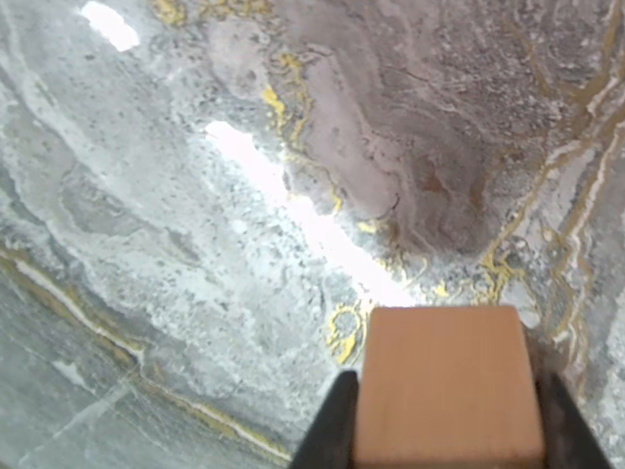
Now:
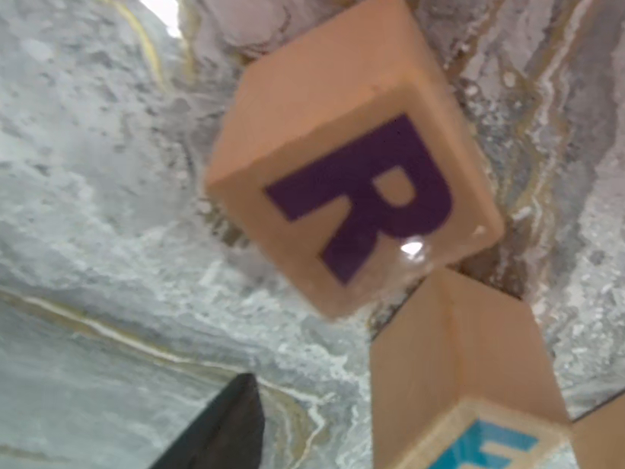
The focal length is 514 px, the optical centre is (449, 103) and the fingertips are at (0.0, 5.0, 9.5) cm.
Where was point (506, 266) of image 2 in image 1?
[551, 381]
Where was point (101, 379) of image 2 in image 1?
out of view
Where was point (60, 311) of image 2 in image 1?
[215, 415]
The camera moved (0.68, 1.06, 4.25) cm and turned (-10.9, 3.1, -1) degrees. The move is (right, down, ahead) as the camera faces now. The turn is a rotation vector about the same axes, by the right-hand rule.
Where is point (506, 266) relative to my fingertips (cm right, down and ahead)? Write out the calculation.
In image 1: (551, 381)
Lens distortion: small
Corrected for the turn = (551, 381) rotated by (10.9, -3.1, 1) degrees = (512, 265)
Disparity in x = 512 − 506 = 6 px, too small to triangulate
Estimated depth ≈ 11.8 cm
Right of the camera ≈ 1.3 cm
Down from the camera ≈ 3.5 cm
Offset = (right, down, depth) − fingertips = (1.3, 3.5, 11.8) − (0.0, 5.0, 9.5) = (1.3, -1.5, 2.3) cm
Between the fingers? no
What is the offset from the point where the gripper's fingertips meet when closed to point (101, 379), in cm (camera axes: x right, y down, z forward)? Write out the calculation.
In image 1: out of view, so can't triangulate
Estimated depth ≈ 11.3 cm
Right of the camera ≈ -7.7 cm
Down from the camera ≈ 5.7 cm
Offset = (right, down, depth) − fingertips = (-7.7, 5.7, 11.3) − (0.0, 5.0, 9.5) = (-7.7, 0.7, 1.8) cm
Between the fingers? no
